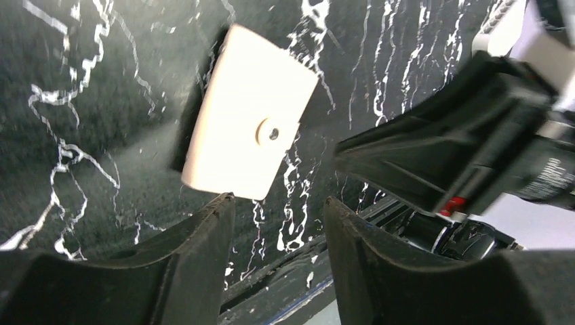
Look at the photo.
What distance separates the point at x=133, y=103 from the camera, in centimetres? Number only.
16.9
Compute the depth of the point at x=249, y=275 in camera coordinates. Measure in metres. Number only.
0.301
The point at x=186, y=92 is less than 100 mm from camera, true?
Nope.
